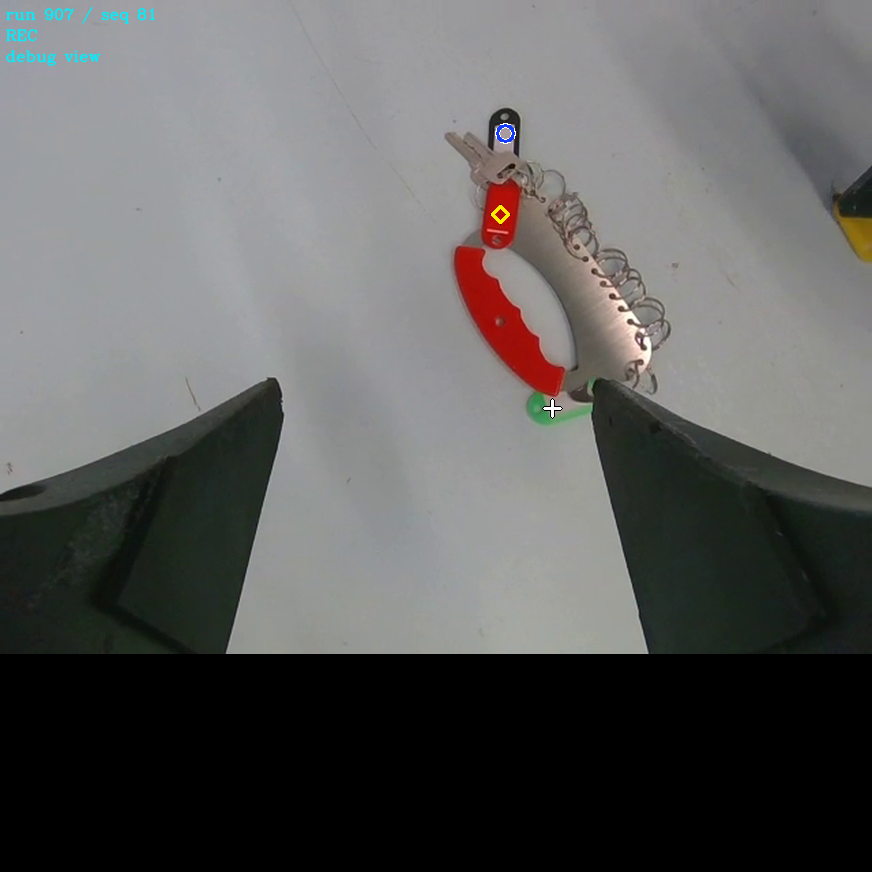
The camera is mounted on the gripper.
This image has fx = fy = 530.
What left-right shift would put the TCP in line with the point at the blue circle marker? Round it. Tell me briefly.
5cm to the right, more or less.

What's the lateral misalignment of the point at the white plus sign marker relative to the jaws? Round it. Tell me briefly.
Around 7cm to the right.

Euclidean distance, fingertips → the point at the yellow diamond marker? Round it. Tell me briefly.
23cm from the fingertips.

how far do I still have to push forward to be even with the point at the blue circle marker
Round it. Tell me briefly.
About 26cm, forward only.

